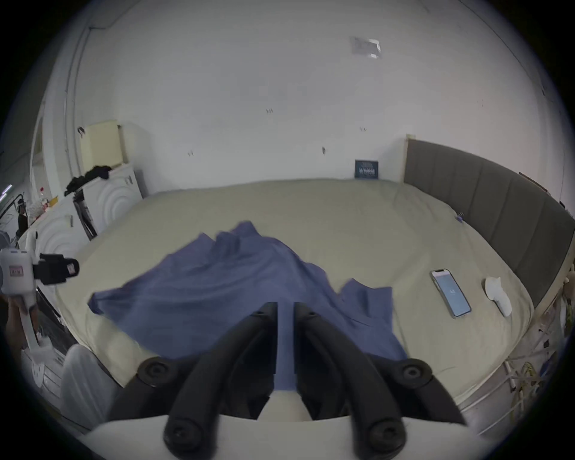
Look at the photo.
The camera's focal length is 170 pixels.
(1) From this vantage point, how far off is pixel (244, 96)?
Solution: approximately 86.3 cm
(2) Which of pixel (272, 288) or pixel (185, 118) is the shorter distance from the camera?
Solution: pixel (272, 288)
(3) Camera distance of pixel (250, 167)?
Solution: approximately 112.6 cm
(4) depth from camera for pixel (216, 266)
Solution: approximately 40.0 cm
